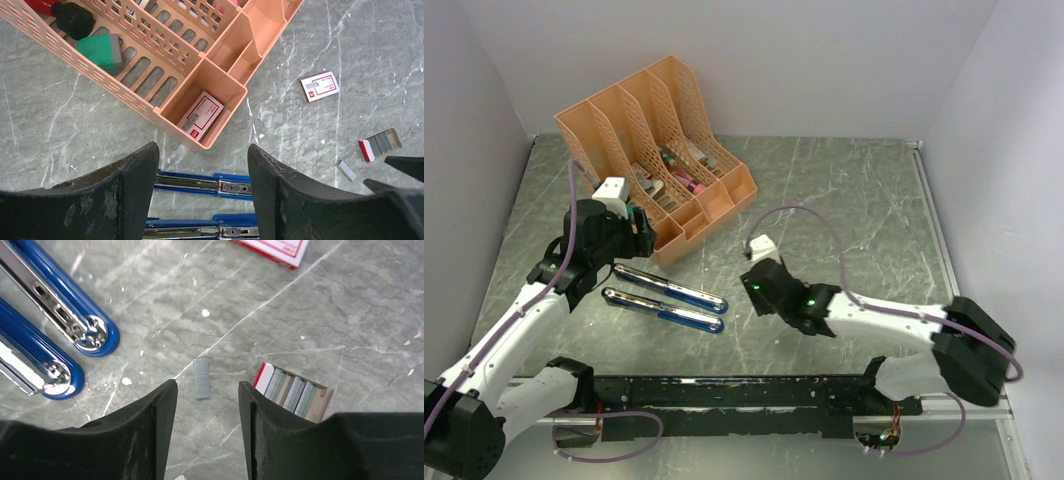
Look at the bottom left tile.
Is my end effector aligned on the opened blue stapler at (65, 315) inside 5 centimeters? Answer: no
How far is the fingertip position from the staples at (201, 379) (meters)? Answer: I'd put it at 0.047 meters.
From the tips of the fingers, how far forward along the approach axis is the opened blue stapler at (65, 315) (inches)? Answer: 1.9 inches from the fingertips.
